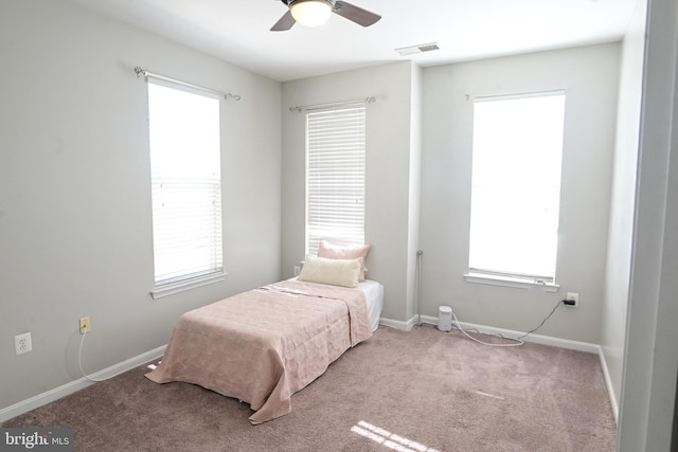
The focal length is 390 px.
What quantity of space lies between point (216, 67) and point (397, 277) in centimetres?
268

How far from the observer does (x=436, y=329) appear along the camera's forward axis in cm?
396

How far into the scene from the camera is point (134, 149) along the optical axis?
3.01 metres

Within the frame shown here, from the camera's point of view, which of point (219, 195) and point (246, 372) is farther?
point (219, 195)

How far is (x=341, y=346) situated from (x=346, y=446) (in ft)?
3.53

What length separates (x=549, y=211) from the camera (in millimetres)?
3527

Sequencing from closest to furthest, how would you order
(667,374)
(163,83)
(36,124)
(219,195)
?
(667,374) < (36,124) < (163,83) < (219,195)

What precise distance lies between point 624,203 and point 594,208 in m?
0.95

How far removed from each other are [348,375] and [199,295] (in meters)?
1.59

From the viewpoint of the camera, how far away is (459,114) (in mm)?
3826

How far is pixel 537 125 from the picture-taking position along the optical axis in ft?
11.6

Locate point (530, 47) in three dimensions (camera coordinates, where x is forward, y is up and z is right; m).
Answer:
(3.36, 1.53, 1.64)

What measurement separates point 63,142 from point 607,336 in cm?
410

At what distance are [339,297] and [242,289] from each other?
4.04ft

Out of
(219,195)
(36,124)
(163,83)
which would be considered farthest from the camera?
(219,195)

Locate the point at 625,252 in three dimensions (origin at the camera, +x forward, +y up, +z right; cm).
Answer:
(227, -15, 165)

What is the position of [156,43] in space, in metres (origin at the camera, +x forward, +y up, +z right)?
(3.13, 1.46, -1.46)

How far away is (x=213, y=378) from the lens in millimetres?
2676

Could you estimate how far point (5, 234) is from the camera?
7.65ft

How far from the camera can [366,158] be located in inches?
160

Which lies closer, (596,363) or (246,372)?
(246,372)

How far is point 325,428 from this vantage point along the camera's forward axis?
7.65ft

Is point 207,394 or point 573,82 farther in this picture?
point 573,82
